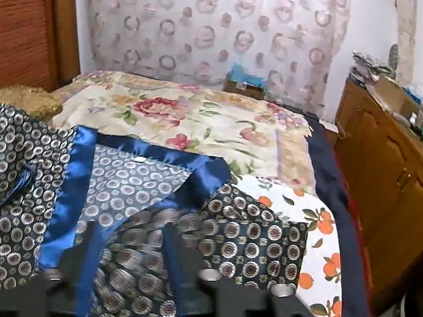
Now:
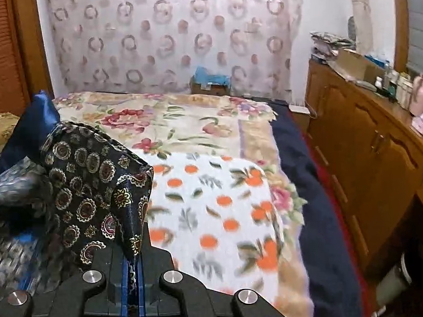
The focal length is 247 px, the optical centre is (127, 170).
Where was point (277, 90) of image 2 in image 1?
[310, 102]
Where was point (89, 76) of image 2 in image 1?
[120, 54]
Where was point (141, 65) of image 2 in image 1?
[176, 52]
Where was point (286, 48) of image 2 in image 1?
[326, 62]
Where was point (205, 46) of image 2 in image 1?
[245, 44]
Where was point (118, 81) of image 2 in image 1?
[150, 64]
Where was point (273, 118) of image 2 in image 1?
[309, 133]
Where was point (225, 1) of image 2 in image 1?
[273, 2]
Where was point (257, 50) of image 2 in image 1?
[298, 58]
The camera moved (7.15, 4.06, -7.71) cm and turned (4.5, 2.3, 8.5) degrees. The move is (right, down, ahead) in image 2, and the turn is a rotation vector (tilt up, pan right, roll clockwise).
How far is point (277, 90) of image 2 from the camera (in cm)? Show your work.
In image 1: (310, 102)
Lens distortion: too large to triangulate
Estimated depth ≈ 174.1 cm
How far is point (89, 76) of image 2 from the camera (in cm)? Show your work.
In image 1: (120, 54)
Lens distortion: too large to triangulate
Estimated depth ≈ 220.9 cm
